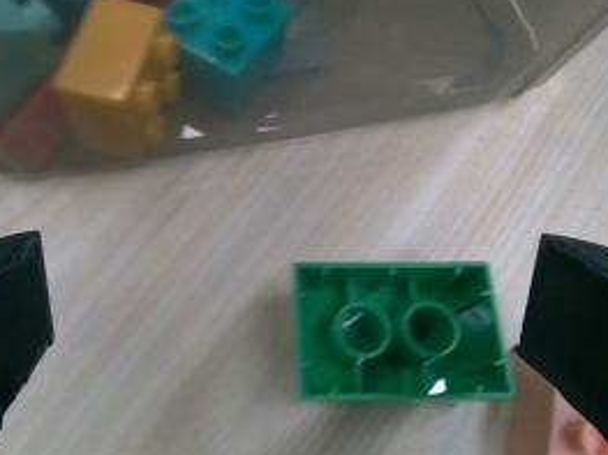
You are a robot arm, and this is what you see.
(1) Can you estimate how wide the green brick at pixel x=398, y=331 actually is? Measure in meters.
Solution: 0.031 meters
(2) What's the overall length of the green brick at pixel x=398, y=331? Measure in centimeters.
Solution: 4.7 centimeters
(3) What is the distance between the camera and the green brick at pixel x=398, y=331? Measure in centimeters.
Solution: 11.7 centimeters
